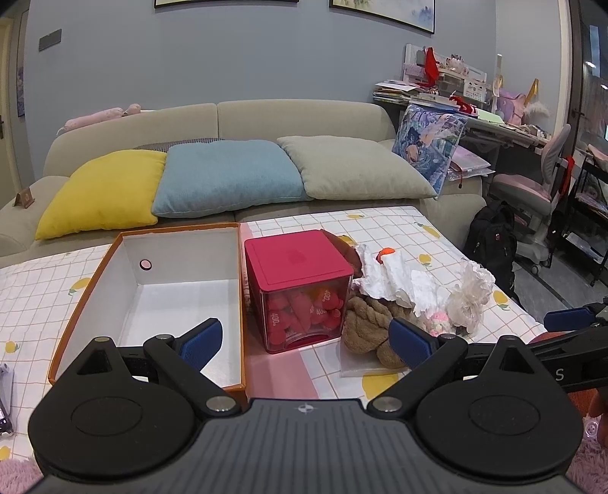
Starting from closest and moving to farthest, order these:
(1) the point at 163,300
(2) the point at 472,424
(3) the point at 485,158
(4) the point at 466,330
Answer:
(2) the point at 472,424, (4) the point at 466,330, (1) the point at 163,300, (3) the point at 485,158

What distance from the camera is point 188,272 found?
0.478 m

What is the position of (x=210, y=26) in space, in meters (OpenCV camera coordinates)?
(-0.503, -1.200, 1.073)

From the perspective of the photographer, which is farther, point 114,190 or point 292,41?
point 292,41

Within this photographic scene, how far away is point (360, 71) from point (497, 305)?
157.7cm

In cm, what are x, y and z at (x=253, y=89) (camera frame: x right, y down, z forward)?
(-28.7, -89.7, 134.8)

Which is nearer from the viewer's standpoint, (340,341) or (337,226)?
(340,341)

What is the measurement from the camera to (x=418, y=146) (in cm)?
98.9

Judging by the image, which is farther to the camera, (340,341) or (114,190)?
(114,190)

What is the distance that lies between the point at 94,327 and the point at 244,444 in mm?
369

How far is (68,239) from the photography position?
0.602 m

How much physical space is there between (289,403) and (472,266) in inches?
16.54

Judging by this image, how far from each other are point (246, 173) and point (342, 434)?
0.754 metres

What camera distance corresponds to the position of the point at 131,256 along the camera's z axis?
43.4 centimetres

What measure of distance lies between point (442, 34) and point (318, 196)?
1.839 meters

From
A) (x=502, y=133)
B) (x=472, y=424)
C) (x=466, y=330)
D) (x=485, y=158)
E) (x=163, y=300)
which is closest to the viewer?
(x=472, y=424)

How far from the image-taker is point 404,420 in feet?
0.176

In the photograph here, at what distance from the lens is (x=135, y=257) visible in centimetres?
43.7

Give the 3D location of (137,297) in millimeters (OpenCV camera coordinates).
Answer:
(-303, 78, 443)

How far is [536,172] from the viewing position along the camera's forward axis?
148.6 centimetres

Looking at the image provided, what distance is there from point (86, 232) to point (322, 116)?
1229mm

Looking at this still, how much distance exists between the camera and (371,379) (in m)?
0.347

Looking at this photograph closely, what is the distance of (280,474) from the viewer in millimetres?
40
